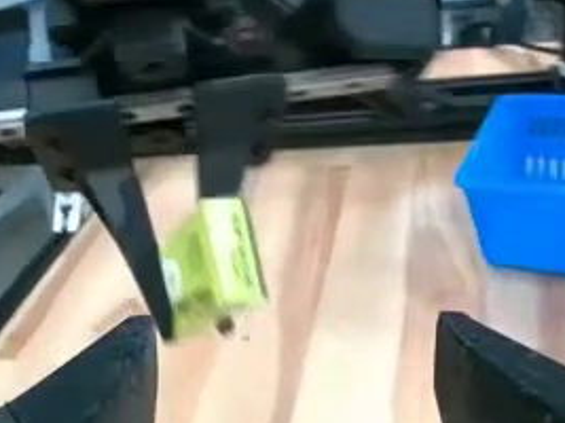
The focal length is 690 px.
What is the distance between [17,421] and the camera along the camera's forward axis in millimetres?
69

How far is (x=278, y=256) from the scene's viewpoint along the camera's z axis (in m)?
0.418

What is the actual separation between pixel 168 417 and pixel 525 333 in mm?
175

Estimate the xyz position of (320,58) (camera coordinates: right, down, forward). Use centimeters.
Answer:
(1.3, -5.2, 23.7)

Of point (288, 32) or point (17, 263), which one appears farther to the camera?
point (17, 263)

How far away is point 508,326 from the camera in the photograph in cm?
33.7

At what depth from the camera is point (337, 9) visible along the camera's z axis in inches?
8.52

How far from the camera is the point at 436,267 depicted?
0.386 m

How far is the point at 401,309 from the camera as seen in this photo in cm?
35.9

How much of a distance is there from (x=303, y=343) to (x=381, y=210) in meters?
0.128

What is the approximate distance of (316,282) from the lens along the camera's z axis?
392 millimetres

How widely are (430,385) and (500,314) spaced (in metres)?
0.060

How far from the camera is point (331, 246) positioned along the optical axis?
1.374ft

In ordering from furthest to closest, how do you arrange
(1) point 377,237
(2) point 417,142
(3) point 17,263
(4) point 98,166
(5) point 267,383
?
(3) point 17,263
(2) point 417,142
(1) point 377,237
(5) point 267,383
(4) point 98,166

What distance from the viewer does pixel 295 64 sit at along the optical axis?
0.235m

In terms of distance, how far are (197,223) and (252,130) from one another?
51 mm

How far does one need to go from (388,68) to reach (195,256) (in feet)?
0.344

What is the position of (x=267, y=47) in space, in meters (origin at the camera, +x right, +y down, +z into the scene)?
(-0.005, -0.053, 0.227)

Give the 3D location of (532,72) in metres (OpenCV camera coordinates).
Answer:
(0.191, -0.106, 0.543)

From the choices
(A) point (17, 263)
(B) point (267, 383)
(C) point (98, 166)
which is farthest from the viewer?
(A) point (17, 263)

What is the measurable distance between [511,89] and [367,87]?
1.059 feet

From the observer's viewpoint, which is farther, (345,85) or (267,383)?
(267,383)
